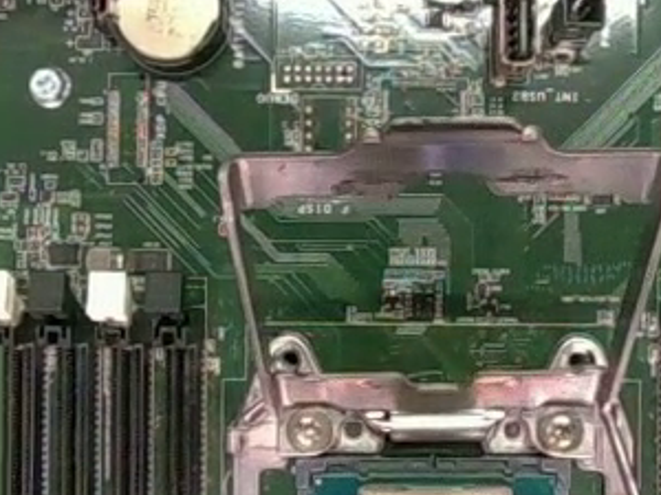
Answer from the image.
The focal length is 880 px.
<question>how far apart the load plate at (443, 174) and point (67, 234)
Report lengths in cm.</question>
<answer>7.4 cm</answer>
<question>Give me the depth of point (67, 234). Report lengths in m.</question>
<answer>0.173 m</answer>
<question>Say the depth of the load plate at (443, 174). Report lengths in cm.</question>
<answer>16.8 cm</answer>
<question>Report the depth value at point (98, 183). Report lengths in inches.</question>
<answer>6.8 in</answer>
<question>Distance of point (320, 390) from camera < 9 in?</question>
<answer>yes</answer>
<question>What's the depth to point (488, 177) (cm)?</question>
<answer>16.7 cm</answer>
